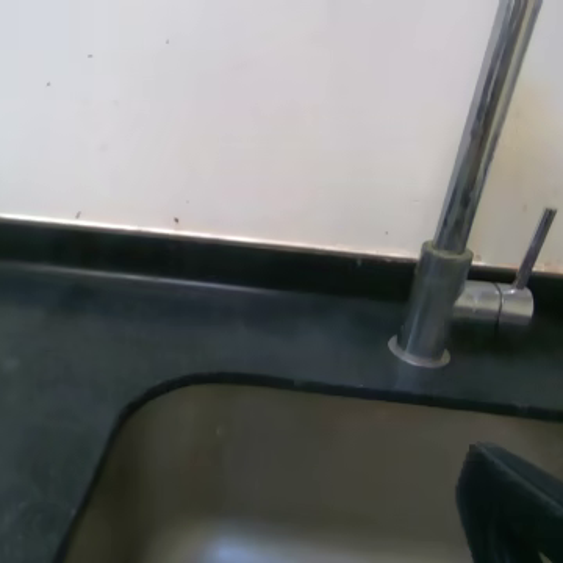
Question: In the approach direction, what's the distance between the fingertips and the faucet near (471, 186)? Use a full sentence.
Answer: The forward distance from the fingertips along the gripper's axis to the faucet near (471, 186) is 274 mm.

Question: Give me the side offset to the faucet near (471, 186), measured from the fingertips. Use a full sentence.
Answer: For the fingers to line up with the faucet near (471, 186), the hand should shift 171 mm to the right.

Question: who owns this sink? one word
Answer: Unknown

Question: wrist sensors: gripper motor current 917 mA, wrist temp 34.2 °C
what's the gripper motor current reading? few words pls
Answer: 917 mA

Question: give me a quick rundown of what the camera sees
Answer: A sink basin set into a dark countertop, with a metal tap standing behind it on the right. The wall behind is pale with a few small dark specks. A black piece, probably part of the gripper, pokes in at the bottom right.

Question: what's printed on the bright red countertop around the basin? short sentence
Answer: The countertop isn't red, it's a dark, nearly black color, and I see no print on it.

